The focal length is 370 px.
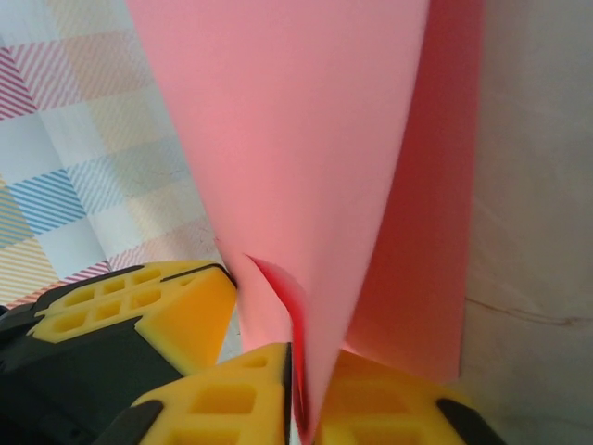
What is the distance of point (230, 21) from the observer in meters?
0.078

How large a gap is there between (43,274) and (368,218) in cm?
64.8

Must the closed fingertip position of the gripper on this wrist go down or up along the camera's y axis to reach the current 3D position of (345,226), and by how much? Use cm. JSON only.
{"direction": "up", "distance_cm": 3.4}

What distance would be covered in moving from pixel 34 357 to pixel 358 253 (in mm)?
98

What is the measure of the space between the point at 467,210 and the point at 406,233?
1.2cm

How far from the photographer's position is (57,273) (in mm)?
579

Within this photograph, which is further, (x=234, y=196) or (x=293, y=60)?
(x=234, y=196)

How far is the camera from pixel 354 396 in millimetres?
66

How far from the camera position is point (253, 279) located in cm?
12.5

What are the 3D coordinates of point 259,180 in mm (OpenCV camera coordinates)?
(-8, -11, 96)

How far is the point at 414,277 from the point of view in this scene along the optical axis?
0.066m

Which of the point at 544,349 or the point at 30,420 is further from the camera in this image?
the point at 30,420

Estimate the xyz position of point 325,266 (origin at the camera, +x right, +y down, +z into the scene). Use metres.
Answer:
(0.008, 0.010, 0.086)

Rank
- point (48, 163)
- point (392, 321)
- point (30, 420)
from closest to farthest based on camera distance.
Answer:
point (392, 321)
point (30, 420)
point (48, 163)

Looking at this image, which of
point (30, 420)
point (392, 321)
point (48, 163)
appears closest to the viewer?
point (392, 321)

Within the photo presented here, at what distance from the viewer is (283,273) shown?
0.104 m

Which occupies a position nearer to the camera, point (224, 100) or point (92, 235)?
point (224, 100)

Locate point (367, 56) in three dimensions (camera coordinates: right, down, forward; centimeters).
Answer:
(1.1, -2.5, 5.5)

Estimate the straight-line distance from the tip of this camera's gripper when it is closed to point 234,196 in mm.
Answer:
51

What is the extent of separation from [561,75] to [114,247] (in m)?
0.501

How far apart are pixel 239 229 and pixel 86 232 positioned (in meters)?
0.563

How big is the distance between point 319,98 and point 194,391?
0.058 metres

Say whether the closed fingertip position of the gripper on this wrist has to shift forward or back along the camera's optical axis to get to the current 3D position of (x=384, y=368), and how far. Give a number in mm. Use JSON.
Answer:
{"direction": "back", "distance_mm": 19}

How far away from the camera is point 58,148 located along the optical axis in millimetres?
462

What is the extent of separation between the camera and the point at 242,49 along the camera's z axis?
0.259 feet

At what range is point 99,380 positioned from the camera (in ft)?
0.360

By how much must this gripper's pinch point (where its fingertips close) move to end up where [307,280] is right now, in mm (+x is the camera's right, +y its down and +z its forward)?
(2, -20, 2)
